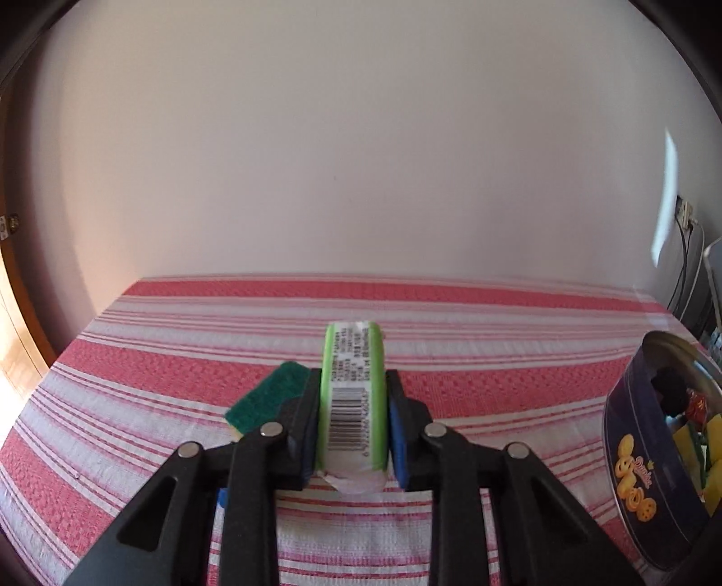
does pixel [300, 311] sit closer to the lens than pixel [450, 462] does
nope
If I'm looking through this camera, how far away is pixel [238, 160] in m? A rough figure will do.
Somewhere near 0.33 m.
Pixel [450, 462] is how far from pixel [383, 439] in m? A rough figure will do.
Close to 0.03 m.
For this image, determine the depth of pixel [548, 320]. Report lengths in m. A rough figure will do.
Roughly 0.36 m.
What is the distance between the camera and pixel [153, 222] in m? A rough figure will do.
Pixel [153, 222] sits about 0.37 m away.
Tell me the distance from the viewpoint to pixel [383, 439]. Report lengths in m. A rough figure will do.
It's 0.09 m away.
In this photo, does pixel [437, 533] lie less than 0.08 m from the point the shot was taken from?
yep
